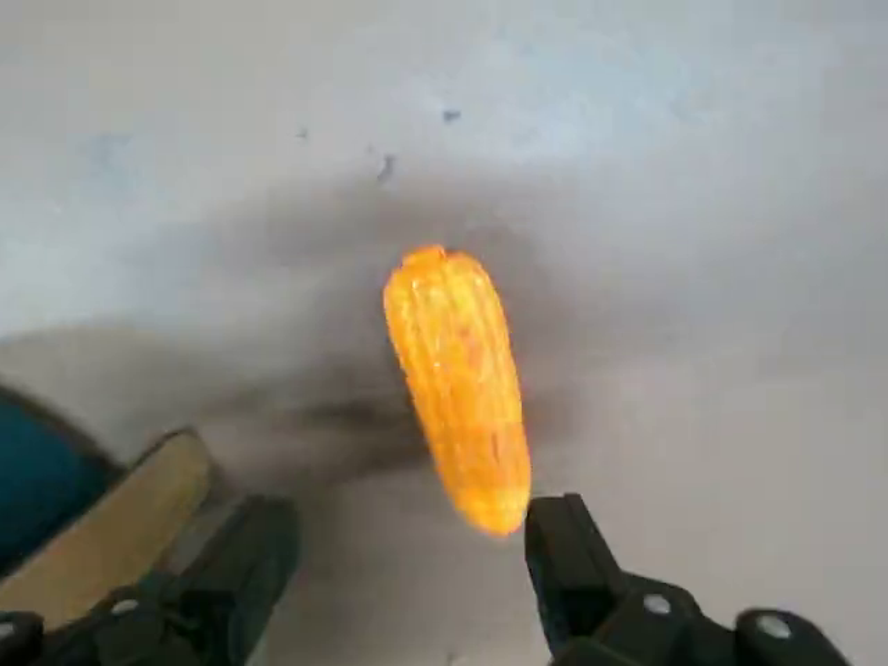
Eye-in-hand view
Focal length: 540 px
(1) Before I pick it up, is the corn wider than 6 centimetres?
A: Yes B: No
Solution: B
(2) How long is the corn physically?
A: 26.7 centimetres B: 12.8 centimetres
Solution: B
